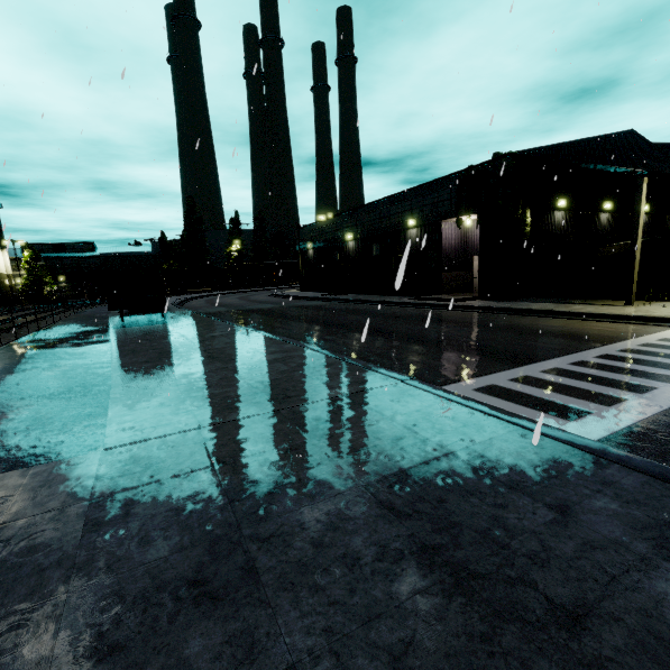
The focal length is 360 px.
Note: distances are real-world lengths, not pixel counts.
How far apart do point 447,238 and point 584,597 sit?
24.8 metres

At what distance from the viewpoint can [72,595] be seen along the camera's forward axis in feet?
8.13

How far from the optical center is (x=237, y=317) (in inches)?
893

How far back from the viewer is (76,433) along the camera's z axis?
20.8ft

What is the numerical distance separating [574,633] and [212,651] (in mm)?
2128

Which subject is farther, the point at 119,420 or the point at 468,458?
the point at 119,420

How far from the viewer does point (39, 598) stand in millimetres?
2459

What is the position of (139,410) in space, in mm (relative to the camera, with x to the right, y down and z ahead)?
(-3386, 1306, 6100)

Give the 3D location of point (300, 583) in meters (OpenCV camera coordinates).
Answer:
(-0.25, 1.77, 2.52)

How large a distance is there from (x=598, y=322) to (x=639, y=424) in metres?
10.4

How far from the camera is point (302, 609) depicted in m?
2.31

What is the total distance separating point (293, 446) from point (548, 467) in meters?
2.89

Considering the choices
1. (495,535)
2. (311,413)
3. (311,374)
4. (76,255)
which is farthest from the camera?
(76,255)

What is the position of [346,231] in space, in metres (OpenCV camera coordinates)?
(1.06, -10.19, 35.80)

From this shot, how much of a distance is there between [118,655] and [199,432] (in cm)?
316

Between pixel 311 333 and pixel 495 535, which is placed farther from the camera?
pixel 311 333

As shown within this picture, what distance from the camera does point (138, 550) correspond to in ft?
9.46

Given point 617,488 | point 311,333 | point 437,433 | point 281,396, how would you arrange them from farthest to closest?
point 311,333, point 281,396, point 437,433, point 617,488

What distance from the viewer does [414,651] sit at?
80.3 inches

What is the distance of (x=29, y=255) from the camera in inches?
2208

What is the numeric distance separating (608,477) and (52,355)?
1612 centimetres

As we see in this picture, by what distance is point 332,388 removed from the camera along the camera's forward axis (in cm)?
675

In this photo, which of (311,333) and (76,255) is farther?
(76,255)
